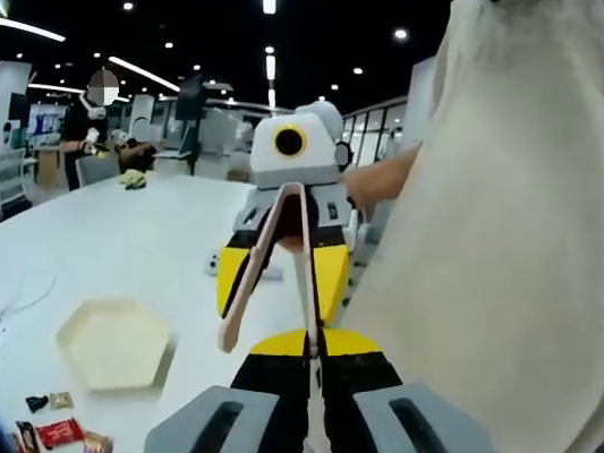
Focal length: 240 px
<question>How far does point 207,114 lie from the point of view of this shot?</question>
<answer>roughly 4.945 meters</answer>
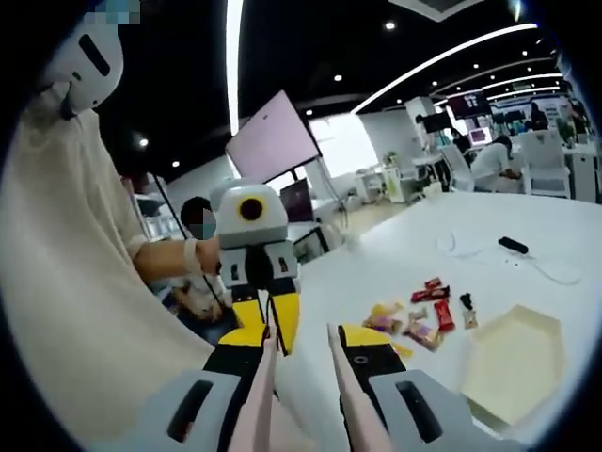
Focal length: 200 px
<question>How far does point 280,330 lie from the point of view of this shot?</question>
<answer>roughly 0.129 meters</answer>
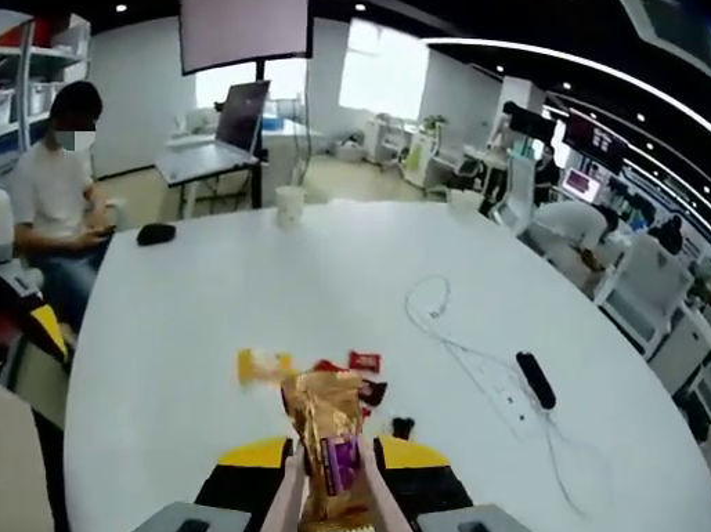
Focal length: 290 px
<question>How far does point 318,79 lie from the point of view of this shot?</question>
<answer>roughly 4.133 meters</answer>
